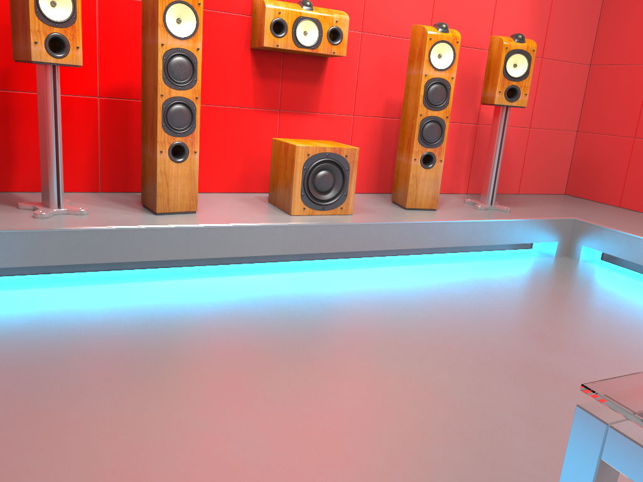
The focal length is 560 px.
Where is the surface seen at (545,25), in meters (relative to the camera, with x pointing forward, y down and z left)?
(3.97, -1.54, -1.60)

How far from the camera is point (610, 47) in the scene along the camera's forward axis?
410cm

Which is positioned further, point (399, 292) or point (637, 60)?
point (637, 60)

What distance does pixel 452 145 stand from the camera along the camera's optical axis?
154 inches

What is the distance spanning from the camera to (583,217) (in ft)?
11.6

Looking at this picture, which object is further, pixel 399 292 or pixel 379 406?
pixel 399 292

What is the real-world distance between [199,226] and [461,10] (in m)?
2.37

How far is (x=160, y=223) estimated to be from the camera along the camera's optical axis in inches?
97.0

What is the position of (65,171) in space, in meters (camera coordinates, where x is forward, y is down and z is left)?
(2.91, -0.36, 1.34)

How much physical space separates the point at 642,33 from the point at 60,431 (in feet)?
14.0

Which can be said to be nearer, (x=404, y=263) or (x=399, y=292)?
(x=399, y=292)

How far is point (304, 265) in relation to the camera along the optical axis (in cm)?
289

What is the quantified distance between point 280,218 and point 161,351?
110 cm

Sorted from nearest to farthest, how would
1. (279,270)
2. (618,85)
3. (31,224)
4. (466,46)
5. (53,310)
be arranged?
(53,310), (31,224), (279,270), (466,46), (618,85)

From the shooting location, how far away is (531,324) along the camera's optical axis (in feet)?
7.72

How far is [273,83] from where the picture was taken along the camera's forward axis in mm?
3254

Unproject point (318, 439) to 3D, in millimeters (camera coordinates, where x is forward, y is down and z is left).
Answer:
(1440, 512, 9)

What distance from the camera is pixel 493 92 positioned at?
11.0 feet

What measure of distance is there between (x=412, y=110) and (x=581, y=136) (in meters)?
1.90

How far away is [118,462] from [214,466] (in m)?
0.22

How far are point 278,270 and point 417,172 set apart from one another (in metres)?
1.04

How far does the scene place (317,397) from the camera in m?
1.64

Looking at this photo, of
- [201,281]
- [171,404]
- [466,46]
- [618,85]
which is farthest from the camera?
[618,85]
